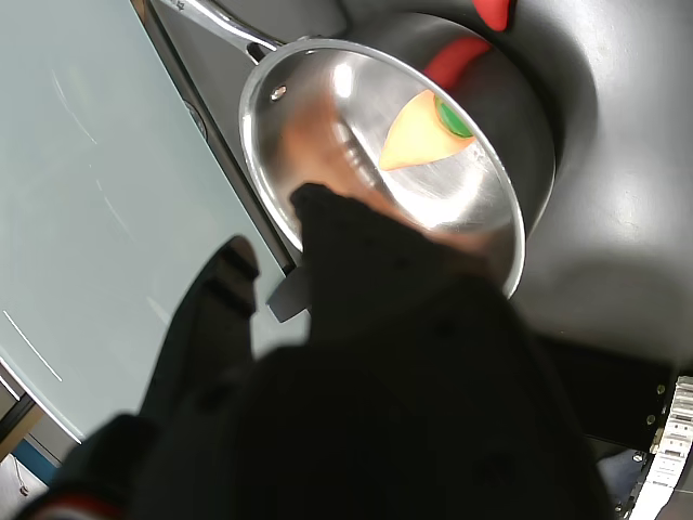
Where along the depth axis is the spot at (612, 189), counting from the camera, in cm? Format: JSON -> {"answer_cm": 26.6}
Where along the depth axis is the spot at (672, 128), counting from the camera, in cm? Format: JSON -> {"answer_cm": 20.6}
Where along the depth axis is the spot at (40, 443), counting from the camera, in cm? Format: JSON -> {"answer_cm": 292.3}
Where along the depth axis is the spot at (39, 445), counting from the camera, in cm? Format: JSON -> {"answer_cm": 291.2}
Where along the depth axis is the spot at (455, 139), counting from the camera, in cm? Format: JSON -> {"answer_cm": 28.3}
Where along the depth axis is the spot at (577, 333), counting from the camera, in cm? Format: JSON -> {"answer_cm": 36.9}
